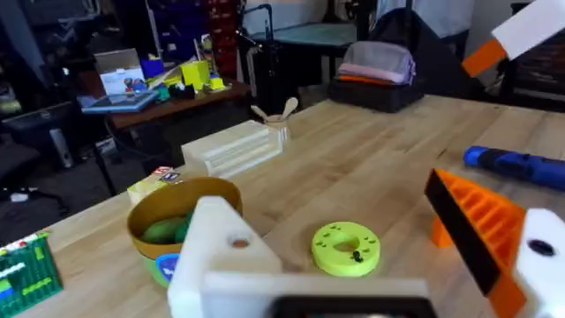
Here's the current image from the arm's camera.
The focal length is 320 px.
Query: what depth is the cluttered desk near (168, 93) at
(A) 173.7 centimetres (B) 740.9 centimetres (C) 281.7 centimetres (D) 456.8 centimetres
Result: A
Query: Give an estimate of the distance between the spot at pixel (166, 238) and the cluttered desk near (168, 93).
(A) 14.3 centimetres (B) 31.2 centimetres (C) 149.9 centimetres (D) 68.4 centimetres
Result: C
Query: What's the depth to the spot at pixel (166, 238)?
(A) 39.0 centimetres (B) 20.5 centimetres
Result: A
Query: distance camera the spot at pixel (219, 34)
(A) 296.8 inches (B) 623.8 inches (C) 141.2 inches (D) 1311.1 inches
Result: C
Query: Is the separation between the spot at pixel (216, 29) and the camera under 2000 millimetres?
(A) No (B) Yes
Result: A
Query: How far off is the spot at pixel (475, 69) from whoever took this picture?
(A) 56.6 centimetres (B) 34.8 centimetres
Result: B
